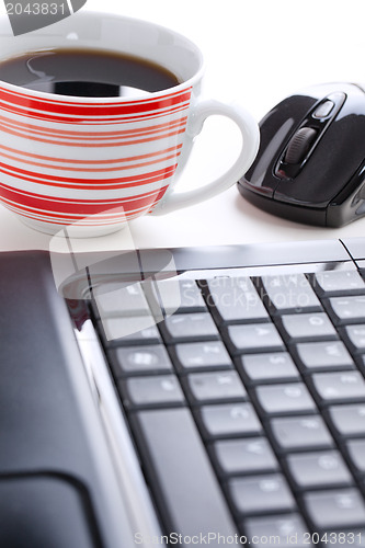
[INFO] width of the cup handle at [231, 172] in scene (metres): 0.03
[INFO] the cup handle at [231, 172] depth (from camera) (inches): 22
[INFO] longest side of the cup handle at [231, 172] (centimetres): 6
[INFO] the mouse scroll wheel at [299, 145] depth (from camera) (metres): 0.57
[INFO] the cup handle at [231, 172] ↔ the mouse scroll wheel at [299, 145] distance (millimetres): 40
